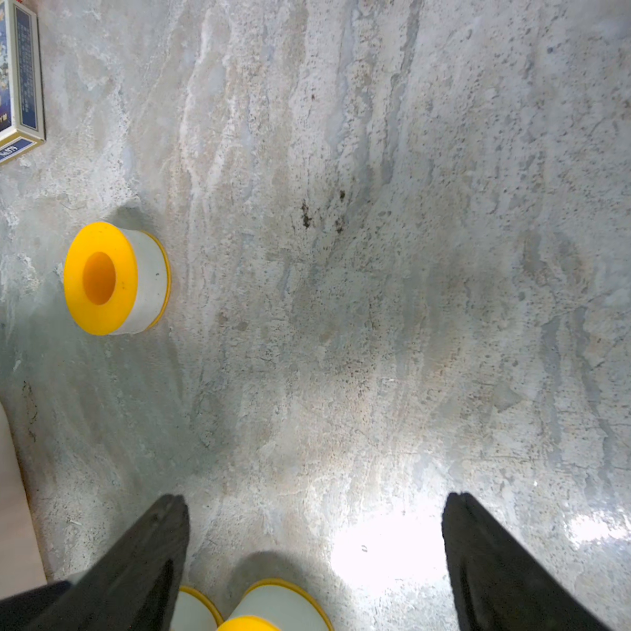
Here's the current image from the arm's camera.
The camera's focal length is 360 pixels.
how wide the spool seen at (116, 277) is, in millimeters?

That'd be about 61 millimeters.

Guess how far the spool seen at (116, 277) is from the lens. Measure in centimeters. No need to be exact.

18 centimeters or so.

